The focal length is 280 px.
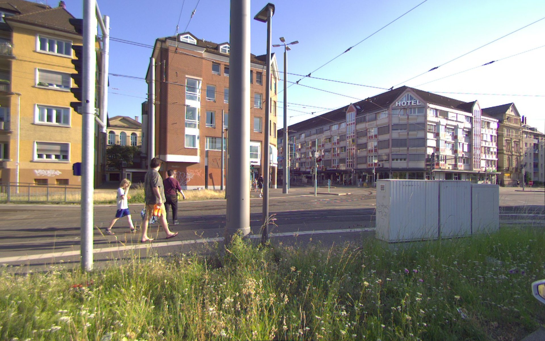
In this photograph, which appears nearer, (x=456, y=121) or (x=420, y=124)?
(x=420, y=124)

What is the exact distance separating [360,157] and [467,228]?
62690mm

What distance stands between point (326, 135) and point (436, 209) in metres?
74.6

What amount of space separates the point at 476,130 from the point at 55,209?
262 ft

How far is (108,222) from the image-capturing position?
8.13 metres

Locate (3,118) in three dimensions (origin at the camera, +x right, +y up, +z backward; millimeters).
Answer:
(-26269, 5037, -27060)

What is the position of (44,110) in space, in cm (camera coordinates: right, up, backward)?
(-2191, 572, -2666)

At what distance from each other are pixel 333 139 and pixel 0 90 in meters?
64.3

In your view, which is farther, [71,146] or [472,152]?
[472,152]

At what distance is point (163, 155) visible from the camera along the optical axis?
109 ft

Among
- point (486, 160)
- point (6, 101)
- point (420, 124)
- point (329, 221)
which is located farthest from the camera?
point (486, 160)

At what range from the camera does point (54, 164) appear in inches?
1056

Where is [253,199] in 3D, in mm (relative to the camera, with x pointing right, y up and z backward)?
(-1265, -1553, -17139)

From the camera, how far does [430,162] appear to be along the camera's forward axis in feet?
175

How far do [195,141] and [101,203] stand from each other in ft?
68.9

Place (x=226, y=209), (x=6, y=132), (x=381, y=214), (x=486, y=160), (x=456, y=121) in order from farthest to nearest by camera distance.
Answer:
(x=486, y=160) → (x=456, y=121) → (x=6, y=132) → (x=381, y=214) → (x=226, y=209)

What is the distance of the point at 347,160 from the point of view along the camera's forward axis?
69450mm

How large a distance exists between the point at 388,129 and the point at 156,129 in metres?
45.5

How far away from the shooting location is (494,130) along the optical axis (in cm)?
7467

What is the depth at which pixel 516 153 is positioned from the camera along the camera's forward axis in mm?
78203

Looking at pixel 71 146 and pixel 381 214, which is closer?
pixel 381 214

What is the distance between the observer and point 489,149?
70.0 metres

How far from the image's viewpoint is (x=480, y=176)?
225 feet
